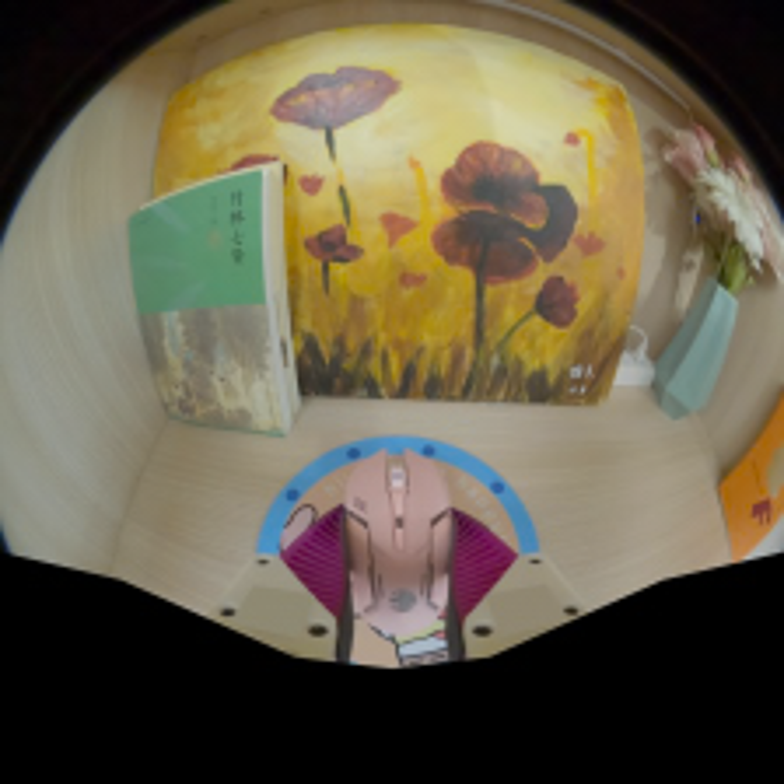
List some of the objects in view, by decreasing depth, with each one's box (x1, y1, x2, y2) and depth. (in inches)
- white power adapter: [612, 326, 654, 385], 12.2 in
- green book: [130, 161, 301, 434], 7.8 in

